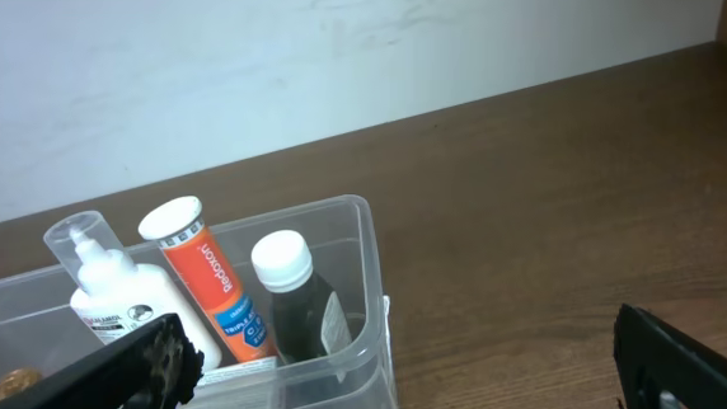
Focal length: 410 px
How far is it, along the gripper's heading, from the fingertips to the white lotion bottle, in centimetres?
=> 12.4
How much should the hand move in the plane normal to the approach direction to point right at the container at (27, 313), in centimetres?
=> left: 26.6 and down: 14.1
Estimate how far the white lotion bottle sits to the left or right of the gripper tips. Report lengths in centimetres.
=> left: 15.6
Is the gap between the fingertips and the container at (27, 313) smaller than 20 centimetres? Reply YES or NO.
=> NO
